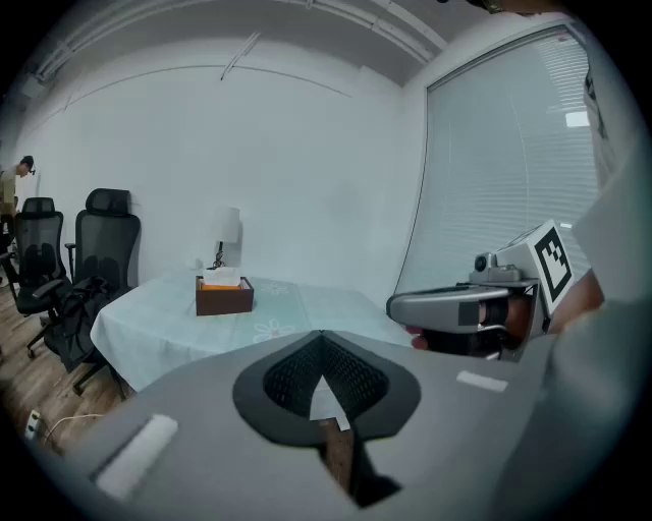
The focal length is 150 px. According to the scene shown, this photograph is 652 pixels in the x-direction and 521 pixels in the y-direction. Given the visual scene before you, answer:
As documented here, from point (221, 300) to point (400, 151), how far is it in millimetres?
1343

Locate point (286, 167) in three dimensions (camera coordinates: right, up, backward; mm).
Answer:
(-231, 549, -821)

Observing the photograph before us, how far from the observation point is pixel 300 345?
86 millimetres

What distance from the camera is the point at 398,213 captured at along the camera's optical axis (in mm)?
954

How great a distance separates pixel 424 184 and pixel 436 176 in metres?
0.096

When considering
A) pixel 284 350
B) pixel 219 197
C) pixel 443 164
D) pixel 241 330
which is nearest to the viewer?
pixel 284 350

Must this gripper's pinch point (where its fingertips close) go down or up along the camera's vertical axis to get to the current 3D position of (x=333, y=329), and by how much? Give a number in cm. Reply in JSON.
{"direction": "down", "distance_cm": 22.3}

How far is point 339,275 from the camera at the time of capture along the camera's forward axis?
105.8cm

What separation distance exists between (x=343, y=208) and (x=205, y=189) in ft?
2.803

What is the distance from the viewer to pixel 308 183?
877mm

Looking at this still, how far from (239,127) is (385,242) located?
1.212m

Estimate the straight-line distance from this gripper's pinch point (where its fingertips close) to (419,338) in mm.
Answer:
101

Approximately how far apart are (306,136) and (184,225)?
908 millimetres

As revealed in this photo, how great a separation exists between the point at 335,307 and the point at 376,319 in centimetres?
21.9

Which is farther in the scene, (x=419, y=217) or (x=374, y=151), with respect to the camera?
(x=374, y=151)

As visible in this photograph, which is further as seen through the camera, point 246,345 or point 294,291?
point 294,291

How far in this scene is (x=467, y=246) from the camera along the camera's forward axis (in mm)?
512

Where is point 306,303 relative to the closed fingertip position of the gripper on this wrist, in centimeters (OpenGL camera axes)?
(-10.4, -16.6, -62.6)

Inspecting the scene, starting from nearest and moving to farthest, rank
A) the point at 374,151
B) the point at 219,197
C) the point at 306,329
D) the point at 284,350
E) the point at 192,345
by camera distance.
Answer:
the point at 284,350 → the point at 192,345 → the point at 306,329 → the point at 219,197 → the point at 374,151

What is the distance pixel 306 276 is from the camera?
988mm

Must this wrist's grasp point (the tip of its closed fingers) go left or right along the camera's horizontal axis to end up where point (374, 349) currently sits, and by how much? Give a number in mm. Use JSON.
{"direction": "right", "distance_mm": 19}

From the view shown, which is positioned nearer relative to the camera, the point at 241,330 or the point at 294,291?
the point at 241,330

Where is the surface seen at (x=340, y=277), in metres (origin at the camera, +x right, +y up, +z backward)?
(0.106, -0.125, -1.064)

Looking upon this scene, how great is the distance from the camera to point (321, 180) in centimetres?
89.3

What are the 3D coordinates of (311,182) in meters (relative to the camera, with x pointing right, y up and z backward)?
(-0.088, 0.471, -0.880)

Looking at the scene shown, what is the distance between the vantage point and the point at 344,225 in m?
0.993

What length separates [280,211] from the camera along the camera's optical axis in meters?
0.867
